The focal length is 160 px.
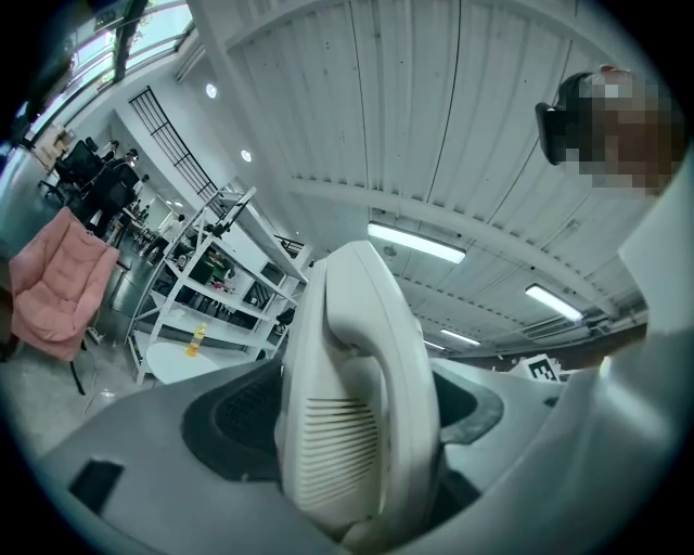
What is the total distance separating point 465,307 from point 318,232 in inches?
141.10

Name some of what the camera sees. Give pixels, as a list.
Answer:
- handset [408, 417]

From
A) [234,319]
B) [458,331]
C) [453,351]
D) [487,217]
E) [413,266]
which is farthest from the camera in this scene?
[453,351]

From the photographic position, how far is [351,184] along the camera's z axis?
1.943 m

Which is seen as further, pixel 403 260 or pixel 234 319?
pixel 234 319

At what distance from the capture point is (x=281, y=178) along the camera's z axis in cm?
207.0

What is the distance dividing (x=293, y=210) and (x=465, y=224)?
8.260 ft

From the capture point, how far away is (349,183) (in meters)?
1.940

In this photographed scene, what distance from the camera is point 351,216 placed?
2492 mm

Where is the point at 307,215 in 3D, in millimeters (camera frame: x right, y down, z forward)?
(-779, -1183, 2955)

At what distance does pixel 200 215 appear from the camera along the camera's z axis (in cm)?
129.7

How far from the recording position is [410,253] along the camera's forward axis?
2.596 meters

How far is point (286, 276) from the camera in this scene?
3170 mm

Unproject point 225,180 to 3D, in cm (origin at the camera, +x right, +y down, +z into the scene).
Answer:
(-479.7, -377.0, 491.8)

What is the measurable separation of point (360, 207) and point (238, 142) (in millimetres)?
5381

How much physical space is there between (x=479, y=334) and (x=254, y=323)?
233.34 inches

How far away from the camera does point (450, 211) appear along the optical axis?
1.565 m

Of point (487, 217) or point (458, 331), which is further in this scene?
point (458, 331)
